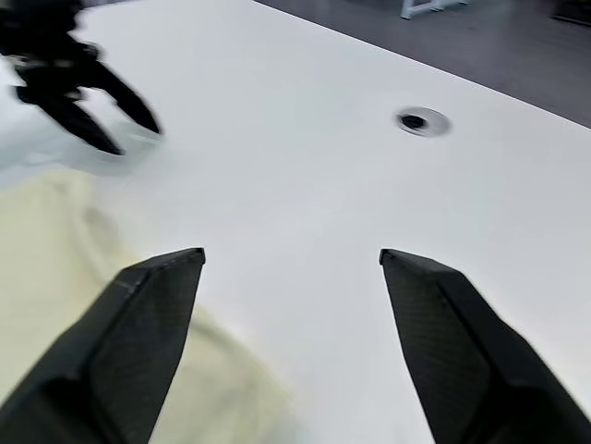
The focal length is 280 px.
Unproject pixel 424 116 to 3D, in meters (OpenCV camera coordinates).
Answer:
(0.144, -0.136, 0.315)

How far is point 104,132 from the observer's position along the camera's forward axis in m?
0.255

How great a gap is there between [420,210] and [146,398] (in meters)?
0.220

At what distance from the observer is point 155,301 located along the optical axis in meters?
0.068

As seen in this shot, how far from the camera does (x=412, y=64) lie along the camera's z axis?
1.306 feet

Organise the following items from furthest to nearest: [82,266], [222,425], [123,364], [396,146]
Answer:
1. [396,146]
2. [82,266]
3. [222,425]
4. [123,364]

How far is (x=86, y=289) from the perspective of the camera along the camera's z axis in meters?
0.176

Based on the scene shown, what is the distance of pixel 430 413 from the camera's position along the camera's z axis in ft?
0.226

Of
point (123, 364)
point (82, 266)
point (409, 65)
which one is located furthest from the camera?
point (409, 65)

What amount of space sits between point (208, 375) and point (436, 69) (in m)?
0.450

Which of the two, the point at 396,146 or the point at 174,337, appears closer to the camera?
the point at 174,337

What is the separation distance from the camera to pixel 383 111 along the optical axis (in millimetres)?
323

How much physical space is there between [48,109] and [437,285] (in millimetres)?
319

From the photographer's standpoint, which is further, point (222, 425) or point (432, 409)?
point (222, 425)

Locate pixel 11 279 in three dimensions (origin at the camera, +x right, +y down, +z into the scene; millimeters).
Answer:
(-184, 27, 179)

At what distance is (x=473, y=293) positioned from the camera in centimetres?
6.2

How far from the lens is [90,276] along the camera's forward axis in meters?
0.181

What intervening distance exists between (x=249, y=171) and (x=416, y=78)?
275 mm

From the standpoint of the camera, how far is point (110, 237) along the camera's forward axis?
0.203m

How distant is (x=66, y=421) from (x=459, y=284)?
81mm

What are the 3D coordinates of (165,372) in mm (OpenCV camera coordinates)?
(-34, 35, 74)

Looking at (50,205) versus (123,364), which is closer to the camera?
(123,364)

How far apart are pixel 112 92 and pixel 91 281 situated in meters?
0.202
